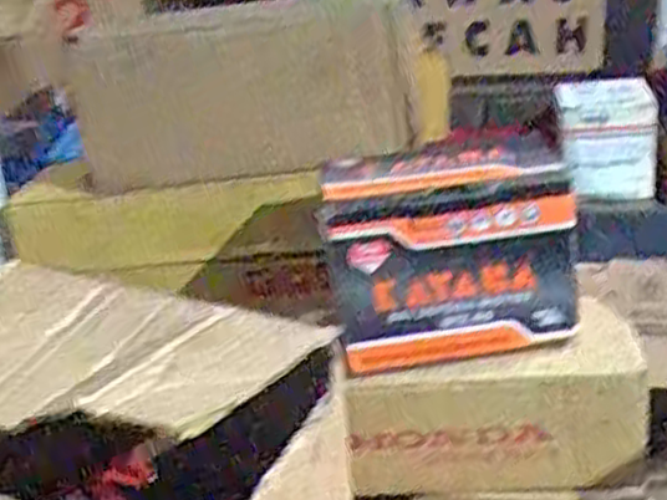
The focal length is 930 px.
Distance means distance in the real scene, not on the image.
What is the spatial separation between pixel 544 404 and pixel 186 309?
0.19 meters

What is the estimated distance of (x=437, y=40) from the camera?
0.75 meters

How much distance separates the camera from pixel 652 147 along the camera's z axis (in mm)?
606

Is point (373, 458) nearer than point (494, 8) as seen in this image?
Yes

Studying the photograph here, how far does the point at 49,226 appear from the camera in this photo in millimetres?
569

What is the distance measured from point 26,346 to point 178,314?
0.07 metres

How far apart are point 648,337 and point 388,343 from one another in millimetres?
173

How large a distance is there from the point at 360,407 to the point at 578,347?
0.12 metres

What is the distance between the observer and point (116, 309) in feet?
1.47

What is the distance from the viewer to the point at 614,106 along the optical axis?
60.2cm

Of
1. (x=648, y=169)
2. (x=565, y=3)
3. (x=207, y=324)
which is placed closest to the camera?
(x=207, y=324)

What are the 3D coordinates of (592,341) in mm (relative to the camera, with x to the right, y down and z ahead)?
(132, 47, 464)

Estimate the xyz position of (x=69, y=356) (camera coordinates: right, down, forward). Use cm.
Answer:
(-11.8, 4.8, 42.2)

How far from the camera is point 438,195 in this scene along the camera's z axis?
1.408ft

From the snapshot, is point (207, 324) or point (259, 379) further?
point (207, 324)

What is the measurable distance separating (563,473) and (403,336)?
0.12 m

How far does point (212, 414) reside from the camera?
0.34 meters

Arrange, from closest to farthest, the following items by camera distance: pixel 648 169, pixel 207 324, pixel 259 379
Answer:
pixel 259 379, pixel 207 324, pixel 648 169

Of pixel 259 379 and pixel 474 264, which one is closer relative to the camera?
pixel 259 379

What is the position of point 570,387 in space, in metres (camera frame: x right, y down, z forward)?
(0.121, 0.070, 0.467)

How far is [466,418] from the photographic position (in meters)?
0.47

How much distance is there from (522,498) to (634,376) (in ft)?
0.29

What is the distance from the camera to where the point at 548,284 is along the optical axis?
45.9 centimetres
